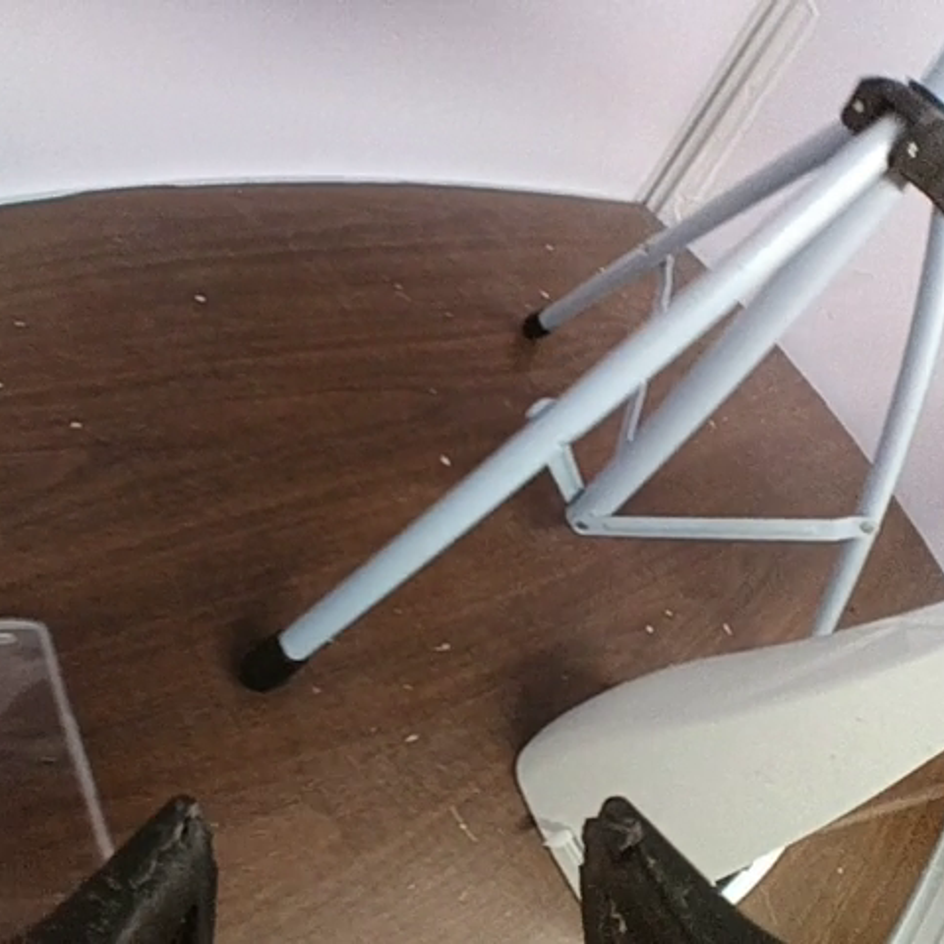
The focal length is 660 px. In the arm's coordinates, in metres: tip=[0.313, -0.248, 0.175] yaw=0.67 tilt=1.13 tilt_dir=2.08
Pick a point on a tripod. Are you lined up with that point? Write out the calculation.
Tripod: at (897, 136)
Going straight down, the gripper lands at: (259, 892)
Offset right in the picture: about 0.125 m
Offset up in the picture: about 0.156 m
Picture right, in the arm's axes = (cos(yaw), sin(yaw)) = (cos(0.67), sin(0.67)) = (0.784, 0.621)
Picture up, in the arm's axes = (-sin(yaw), cos(yaw)) = (-0.621, 0.784)
Move = offset right * picture right + offset up * picture up = 0.125 * (0.784, 0.621) + 0.156 * (-0.621, 0.784) = (0.001, 0.200) m
New position = tip + move = (0.313, -0.248) + (0.001, 0.200) = (0.314, -0.048) m
Distance to move = sqrt(0.001^2 + 0.200^2) = 0.200 m
Lined up (within 0.02 m)? 0.200 >= 0.02, so no
